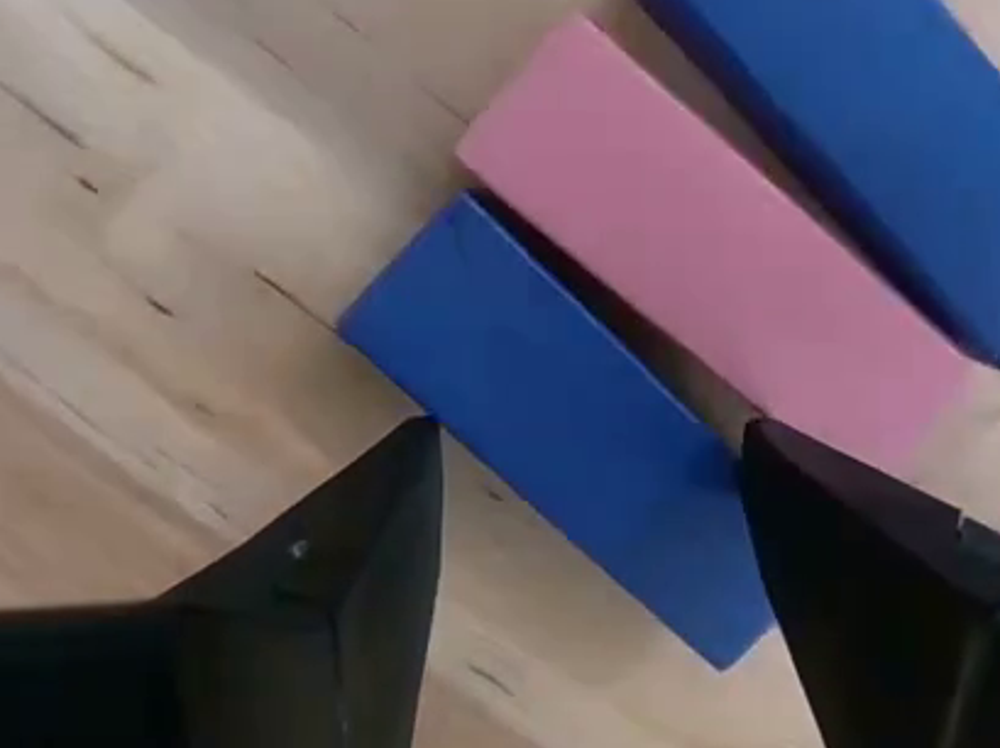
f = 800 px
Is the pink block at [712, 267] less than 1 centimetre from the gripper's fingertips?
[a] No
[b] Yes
a
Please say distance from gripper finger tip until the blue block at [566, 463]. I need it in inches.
0.3 inches
